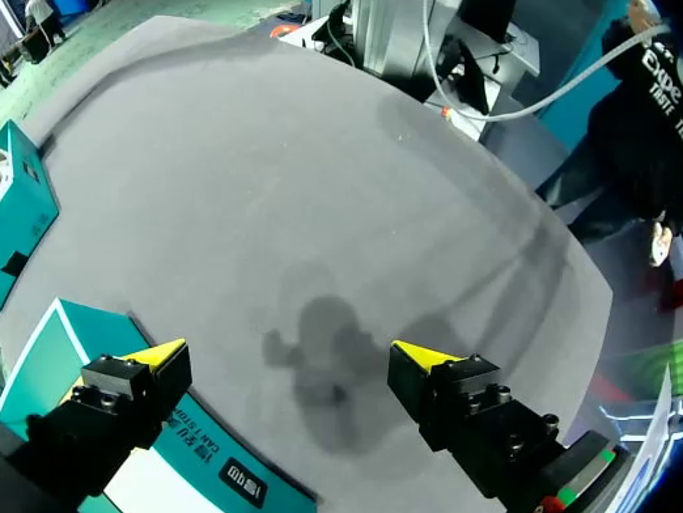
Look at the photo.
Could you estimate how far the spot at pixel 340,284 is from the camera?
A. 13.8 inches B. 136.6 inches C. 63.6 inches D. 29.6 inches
A

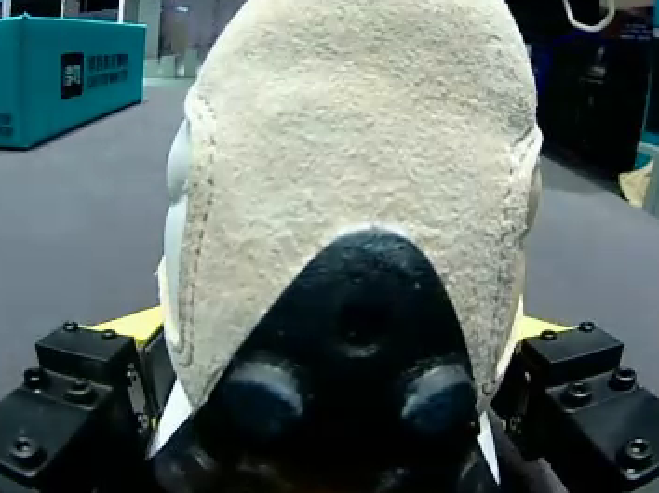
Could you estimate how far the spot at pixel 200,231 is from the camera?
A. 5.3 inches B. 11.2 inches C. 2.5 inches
C

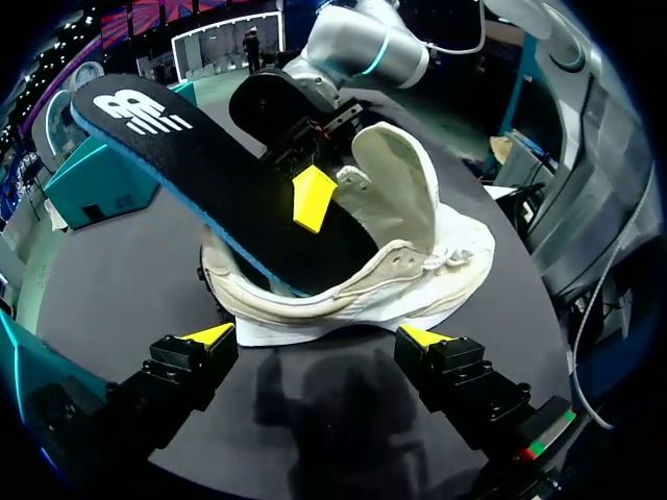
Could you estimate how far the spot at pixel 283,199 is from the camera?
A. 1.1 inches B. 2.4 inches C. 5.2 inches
C

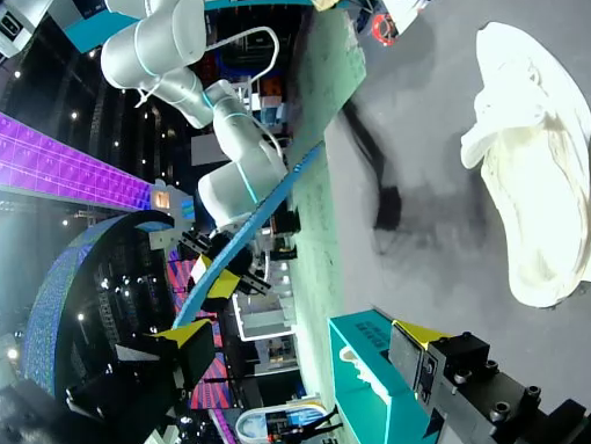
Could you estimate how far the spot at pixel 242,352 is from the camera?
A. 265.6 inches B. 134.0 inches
A

